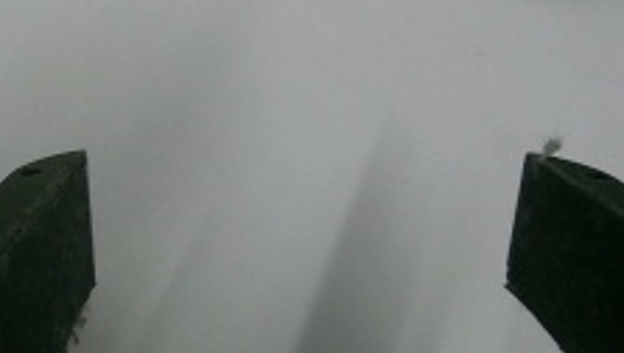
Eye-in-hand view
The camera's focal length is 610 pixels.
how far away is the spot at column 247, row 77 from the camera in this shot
About 15.4 centimetres
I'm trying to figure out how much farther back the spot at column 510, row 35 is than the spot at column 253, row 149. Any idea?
About 3.3 centimetres
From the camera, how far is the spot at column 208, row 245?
About 13.6 centimetres
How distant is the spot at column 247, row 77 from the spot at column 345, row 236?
About 4.7 centimetres
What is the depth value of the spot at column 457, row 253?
About 15.2 centimetres
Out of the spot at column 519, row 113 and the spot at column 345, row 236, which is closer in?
The spot at column 345, row 236
